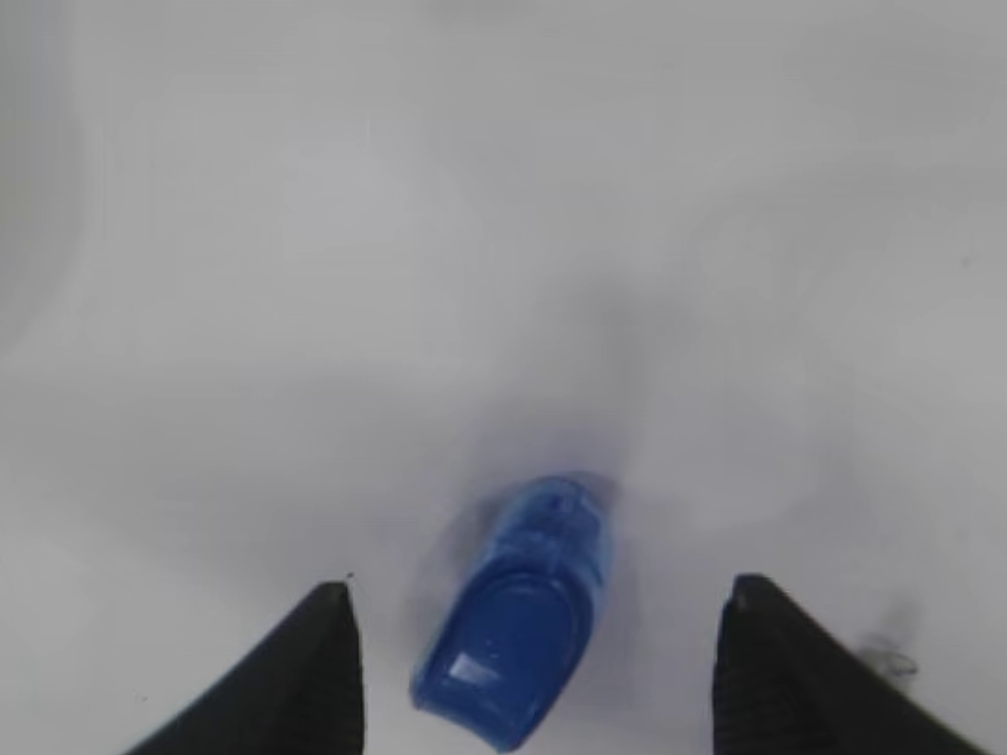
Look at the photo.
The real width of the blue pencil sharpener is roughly 2 centimetres.
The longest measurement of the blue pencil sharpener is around 4 centimetres.
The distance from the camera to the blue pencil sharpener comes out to 12 centimetres.
